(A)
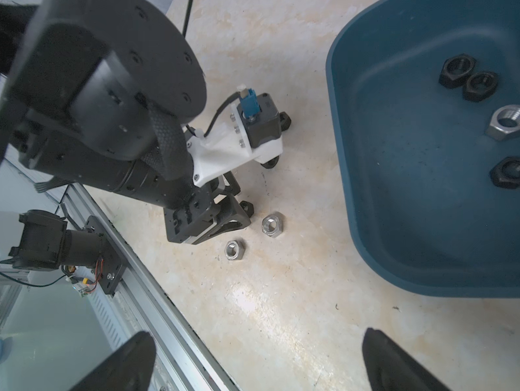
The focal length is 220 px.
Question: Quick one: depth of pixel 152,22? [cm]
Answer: 11.3

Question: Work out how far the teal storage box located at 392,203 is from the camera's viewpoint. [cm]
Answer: 21.5

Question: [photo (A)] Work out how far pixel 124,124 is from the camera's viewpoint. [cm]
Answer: 11.6

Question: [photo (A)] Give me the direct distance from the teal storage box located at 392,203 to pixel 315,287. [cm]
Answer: 11.0

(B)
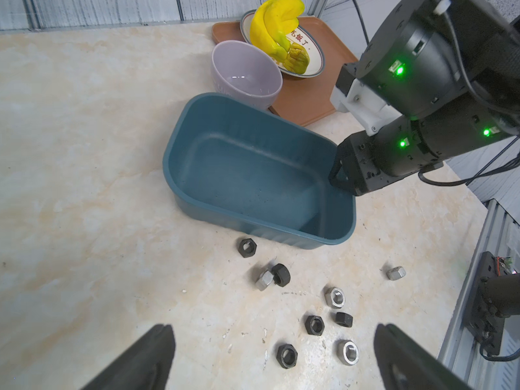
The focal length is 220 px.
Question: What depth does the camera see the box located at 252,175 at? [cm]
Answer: 33.2

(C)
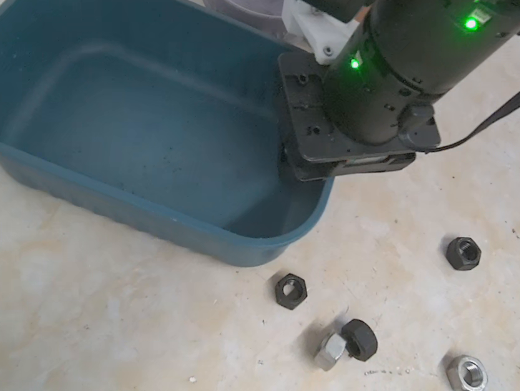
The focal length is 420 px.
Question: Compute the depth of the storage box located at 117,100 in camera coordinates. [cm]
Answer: 34.3

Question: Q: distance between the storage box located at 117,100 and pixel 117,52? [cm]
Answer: 4.6

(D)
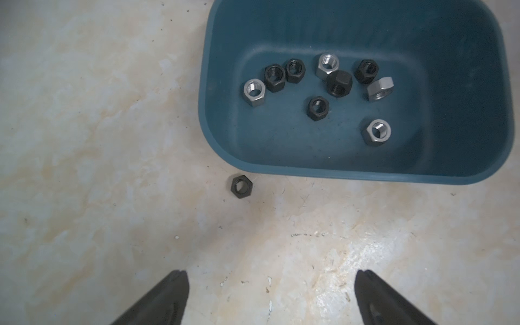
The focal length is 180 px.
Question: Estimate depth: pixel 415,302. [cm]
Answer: 17.9

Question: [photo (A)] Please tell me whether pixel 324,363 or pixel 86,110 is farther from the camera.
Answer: pixel 324,363

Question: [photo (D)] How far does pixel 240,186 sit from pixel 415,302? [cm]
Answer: 20.3

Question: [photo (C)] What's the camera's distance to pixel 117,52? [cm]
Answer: 36.2

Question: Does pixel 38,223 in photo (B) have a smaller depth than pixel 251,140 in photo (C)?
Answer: Yes.

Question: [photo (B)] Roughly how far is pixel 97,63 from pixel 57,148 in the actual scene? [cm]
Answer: 14.9

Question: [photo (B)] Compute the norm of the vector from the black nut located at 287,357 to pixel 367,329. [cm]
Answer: 12.7

